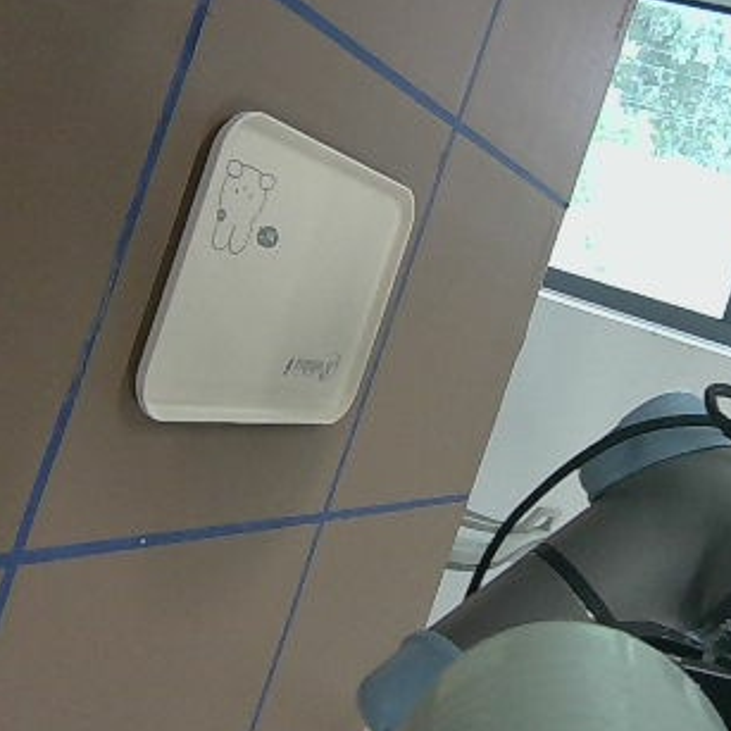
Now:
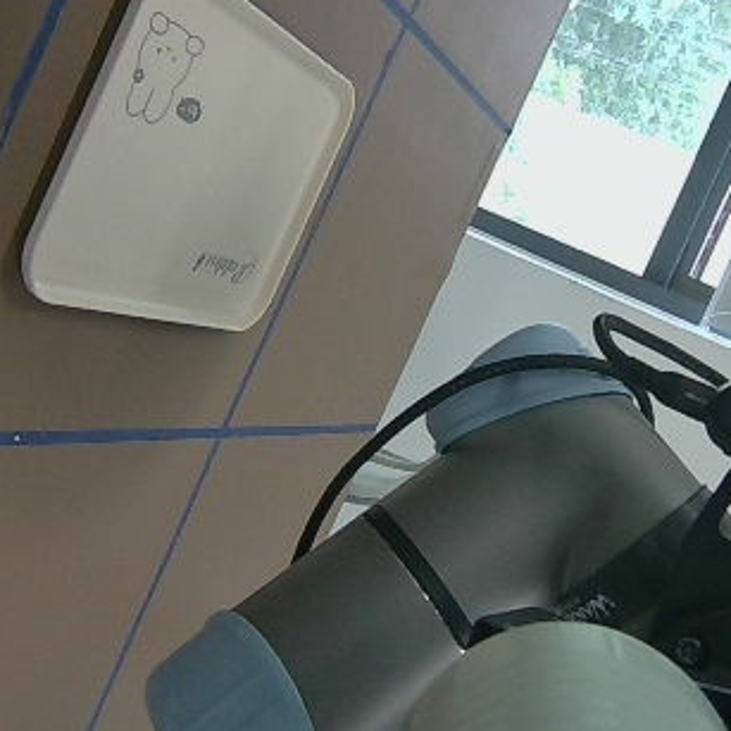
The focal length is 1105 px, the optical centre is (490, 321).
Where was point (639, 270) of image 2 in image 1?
[718, 313]
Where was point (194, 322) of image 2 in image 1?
[288, 421]
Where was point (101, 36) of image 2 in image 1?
[186, 188]
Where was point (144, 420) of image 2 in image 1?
[252, 513]
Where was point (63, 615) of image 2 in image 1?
[195, 697]
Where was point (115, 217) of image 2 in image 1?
[211, 339]
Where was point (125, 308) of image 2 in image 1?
[226, 416]
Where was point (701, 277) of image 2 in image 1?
out of view
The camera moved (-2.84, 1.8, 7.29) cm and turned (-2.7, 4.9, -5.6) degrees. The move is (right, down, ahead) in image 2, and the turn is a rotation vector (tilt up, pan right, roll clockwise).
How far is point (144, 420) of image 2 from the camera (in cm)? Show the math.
Same point in image 1: (252, 513)
Lens distortion: small
Corrected for the turn = (252, 513) rotated by (2.7, -4.9, 5.6) degrees = (138, 434)
Disparity in y = 434 - 420 = 14 px
Pixels from centre = 434 - 321 = 113 px
Depth = (focal length * move down - pixels from centre * move ahead) / disparity = (1105 * 1.8 - 113 * 7.29) / 14 = (1989 - 823.77) / 14 = 1165.23 / 14 = 83.2 cm
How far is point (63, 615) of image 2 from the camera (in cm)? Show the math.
Same point in image 1: (195, 697)
Lens distortion: small
Corrected for the turn = (195, 697) rotated by (2.7, -4.9, 5.6) degrees = (63, 614)
Disparity in y = 614 - 615 = -1 px, too small to triangulate
Depth by eye: about 85.5 cm
